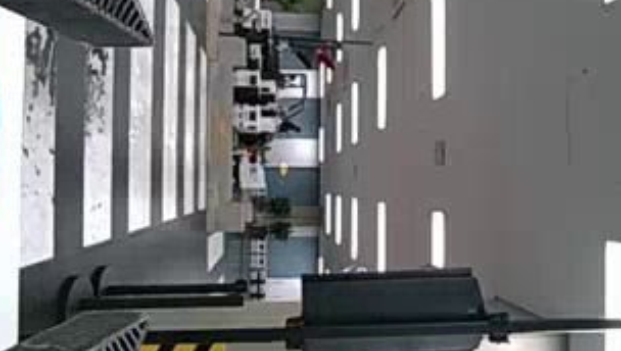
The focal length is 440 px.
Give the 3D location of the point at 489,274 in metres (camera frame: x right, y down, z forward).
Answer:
(1.359, 0.755, 3.335)

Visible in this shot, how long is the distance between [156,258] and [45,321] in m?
1.75

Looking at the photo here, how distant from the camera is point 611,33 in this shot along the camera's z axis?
213.6 cm

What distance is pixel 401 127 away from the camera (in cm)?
565.8

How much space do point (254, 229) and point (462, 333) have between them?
9981 mm

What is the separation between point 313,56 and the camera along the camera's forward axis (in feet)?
35.35

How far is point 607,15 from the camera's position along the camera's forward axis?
2.17 metres

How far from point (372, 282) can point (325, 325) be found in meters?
0.24

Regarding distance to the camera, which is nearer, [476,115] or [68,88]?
[68,88]

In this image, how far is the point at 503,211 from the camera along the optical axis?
314.3 cm

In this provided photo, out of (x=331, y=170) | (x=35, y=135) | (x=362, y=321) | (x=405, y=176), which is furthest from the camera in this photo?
(x=331, y=170)

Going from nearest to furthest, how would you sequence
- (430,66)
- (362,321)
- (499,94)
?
(362,321)
(499,94)
(430,66)

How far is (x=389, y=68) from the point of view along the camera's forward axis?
628.1 centimetres

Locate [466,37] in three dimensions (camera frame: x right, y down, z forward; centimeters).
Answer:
(133.6, -118.1, 376.9)

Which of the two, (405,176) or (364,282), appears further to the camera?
(405,176)

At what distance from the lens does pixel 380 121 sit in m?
6.72

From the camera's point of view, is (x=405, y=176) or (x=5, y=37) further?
(x=405, y=176)

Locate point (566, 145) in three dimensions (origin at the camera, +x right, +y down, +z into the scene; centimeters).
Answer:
(144.3, -16.7, 246.6)

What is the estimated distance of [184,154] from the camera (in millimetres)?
4934

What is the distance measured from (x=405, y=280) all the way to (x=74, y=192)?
1694 millimetres

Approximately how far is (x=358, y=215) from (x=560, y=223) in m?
5.90

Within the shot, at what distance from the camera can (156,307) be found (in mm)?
2242

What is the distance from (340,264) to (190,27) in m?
6.25
